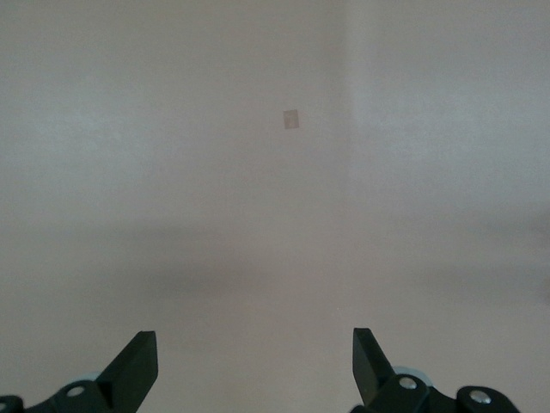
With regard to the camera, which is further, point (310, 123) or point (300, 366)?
point (300, 366)

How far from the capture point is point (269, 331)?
1.921 ft

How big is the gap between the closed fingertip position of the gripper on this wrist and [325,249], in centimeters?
41.0

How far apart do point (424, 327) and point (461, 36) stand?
0.478 meters

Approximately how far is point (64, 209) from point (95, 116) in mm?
170

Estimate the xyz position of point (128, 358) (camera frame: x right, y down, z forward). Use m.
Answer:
(-0.056, 0.056, 0.124)

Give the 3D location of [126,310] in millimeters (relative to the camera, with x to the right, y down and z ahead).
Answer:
(-269, 178, 590)

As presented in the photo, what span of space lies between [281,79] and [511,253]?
478 millimetres

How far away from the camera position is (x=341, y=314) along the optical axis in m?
0.577

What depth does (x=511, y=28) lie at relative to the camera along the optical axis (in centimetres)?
51.0

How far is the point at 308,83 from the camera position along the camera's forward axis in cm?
53.2

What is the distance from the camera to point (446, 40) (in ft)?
1.692

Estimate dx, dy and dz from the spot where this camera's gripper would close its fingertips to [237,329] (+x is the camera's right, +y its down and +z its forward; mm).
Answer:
(-61, 149, 423)

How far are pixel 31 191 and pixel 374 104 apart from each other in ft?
1.960

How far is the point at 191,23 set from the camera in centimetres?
52.7

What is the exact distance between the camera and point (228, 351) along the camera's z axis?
1.945ft

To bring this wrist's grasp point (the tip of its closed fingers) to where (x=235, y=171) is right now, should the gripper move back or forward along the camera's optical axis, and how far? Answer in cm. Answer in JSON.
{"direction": "forward", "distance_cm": 38.9}

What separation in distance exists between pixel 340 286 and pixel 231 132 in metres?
0.319

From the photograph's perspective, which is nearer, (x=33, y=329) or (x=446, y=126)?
(x=446, y=126)

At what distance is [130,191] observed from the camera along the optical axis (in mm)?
564

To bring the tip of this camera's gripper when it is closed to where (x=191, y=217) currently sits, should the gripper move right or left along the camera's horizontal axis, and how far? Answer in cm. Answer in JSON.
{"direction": "left", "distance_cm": 13.7}

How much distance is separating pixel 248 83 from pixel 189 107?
10.5cm

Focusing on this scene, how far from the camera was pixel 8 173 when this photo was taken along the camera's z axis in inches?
22.35

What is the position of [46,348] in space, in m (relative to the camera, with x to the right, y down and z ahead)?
(-0.423, 0.252, 0.604)
